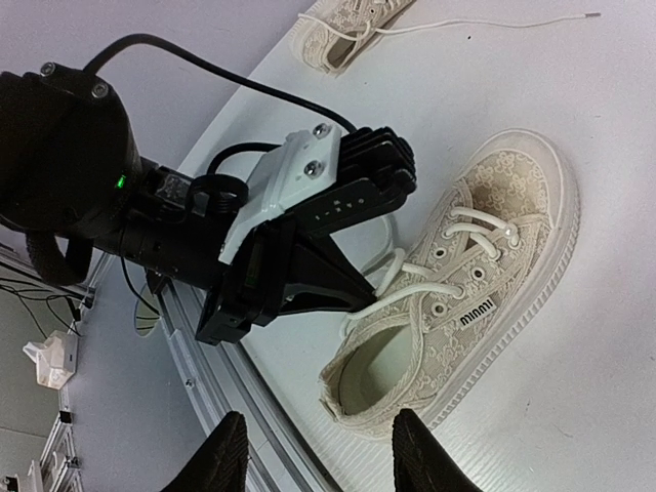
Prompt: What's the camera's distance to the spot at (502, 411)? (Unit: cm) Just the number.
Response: 19.6

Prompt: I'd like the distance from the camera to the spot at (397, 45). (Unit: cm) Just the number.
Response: 41.0

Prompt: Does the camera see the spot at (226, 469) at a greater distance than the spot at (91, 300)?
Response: no

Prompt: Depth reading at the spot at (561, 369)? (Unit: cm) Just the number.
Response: 18.3

